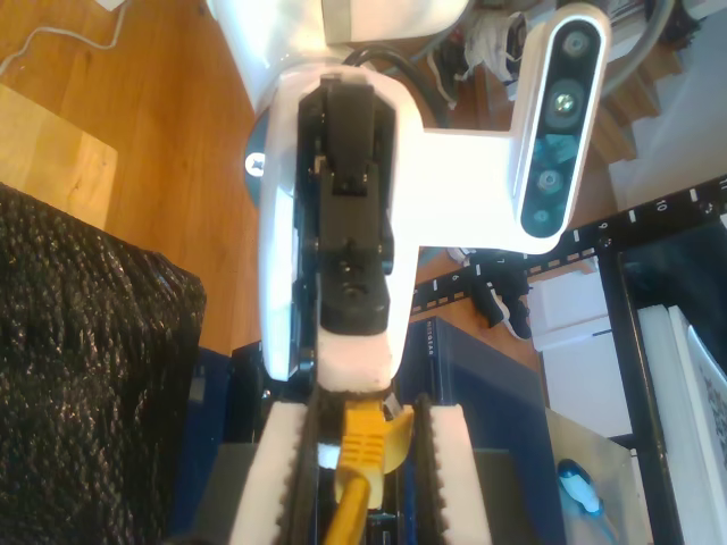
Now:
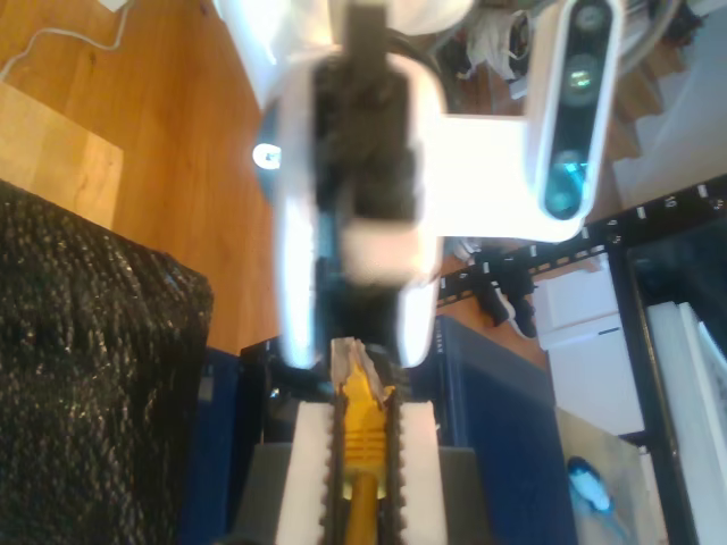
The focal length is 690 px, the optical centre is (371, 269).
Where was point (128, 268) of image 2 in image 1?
[120, 268]
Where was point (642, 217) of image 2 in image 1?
[633, 220]
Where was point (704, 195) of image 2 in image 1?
[695, 199]
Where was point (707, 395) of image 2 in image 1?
[695, 399]
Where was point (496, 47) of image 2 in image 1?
[494, 48]
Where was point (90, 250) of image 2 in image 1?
[82, 250]
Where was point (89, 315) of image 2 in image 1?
[80, 315]
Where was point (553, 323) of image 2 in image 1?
[548, 324]
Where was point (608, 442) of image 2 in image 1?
[599, 445]
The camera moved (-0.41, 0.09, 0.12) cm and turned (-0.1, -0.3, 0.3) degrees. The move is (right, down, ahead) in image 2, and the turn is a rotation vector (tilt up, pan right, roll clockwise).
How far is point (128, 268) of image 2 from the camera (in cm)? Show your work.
Match in image 1: (120, 268)
Lens distortion: small
Without the rotation = (120, 268) rotated by (0.1, 0.3, -0.3) degrees = (124, 268)
Disparity in x = 124 - 128 = -4 px, too small to triangulate
Estimated depth ≈ 61.5 cm
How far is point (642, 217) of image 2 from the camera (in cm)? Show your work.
Match in image 1: (633, 220)
Lens distortion: small
Without the rotation = (633, 220) rotated by (0.1, 0.3, -0.3) degrees = (637, 217)
Disparity in x = 637 - 642 = -5 px, too small to triangulate
Estimated depth ≈ 52.6 cm
